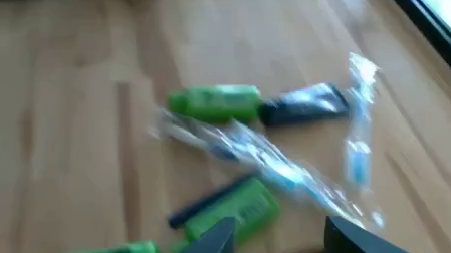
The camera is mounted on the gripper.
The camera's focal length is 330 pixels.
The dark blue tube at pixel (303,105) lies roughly 254 millimetres from the fingertips.
